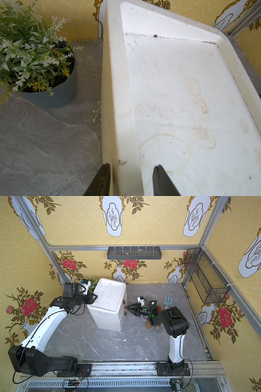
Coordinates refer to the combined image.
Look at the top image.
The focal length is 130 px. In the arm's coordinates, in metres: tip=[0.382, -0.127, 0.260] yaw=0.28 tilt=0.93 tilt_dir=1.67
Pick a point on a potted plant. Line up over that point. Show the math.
Potted plant: pixel (24, 52)
Where the gripper would land: (129, 172)
Offset right in the picture ≈ -0.142 m
Offset up in the picture ≈ 0.142 m
Picture right, in the arm's axes = (cos(yaw), sin(yaw)) = (cos(0.28), sin(0.28)) = (0.961, 0.276)
Picture up, in the arm's axes = (-sin(yaw), cos(yaw)) = (-0.276, 0.961)
Move = offset right × picture right + offset up × picture up = -0.142 × (0.961, 0.276) + 0.142 × (-0.276, 0.961) = (-0.176, 0.097) m
Goal = tip + move = (0.382, -0.127) + (-0.176, 0.097) = (0.206, -0.030) m
Length of the move = √((-0.176)² + 0.097²) = 0.201 m
Already lined up (within 0.02 m)? 0.201 ≥ 0.02, so no
